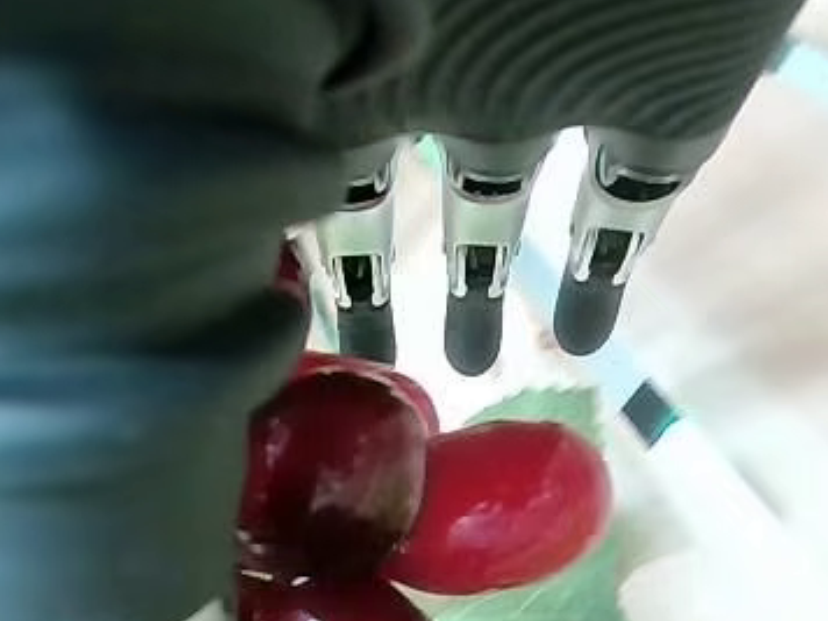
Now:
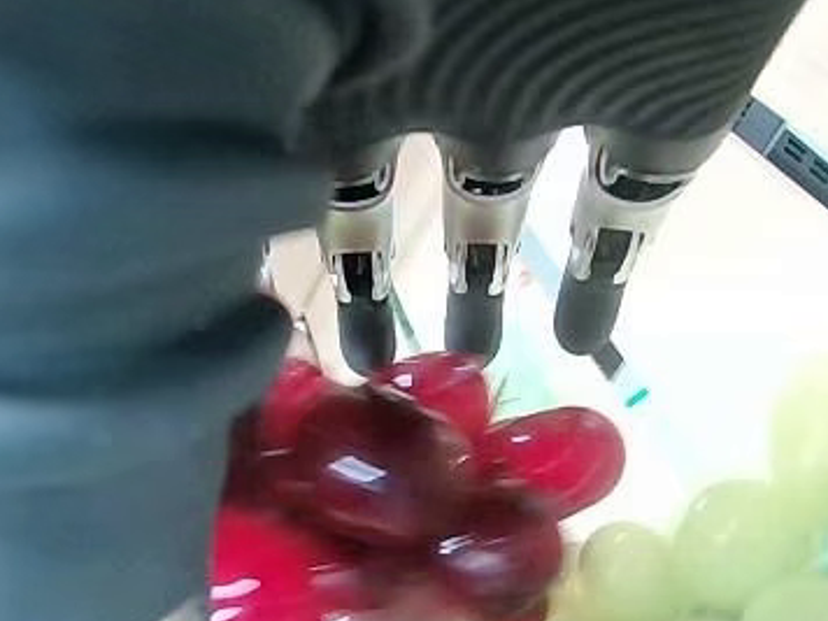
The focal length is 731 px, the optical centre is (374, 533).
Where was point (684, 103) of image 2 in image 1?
on the gripper
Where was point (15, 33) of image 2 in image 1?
on the gripper
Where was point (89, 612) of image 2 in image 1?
on the gripper
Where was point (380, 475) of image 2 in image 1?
moved
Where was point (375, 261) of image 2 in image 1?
on the gripper
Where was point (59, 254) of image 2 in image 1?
on the gripper
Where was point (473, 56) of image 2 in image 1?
on the gripper
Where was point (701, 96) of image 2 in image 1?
on the gripper
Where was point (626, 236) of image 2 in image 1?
on the gripper
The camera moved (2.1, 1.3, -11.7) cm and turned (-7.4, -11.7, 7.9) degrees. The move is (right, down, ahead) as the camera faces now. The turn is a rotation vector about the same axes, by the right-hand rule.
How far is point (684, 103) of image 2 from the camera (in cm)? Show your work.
In image 1: it moves with the camera, so can't triangulate
Estimated depth ≈ 7.8 cm
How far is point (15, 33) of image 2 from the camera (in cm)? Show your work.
In image 1: it moves with the camera, so can't triangulate
Estimated depth ≈ 3.8 cm
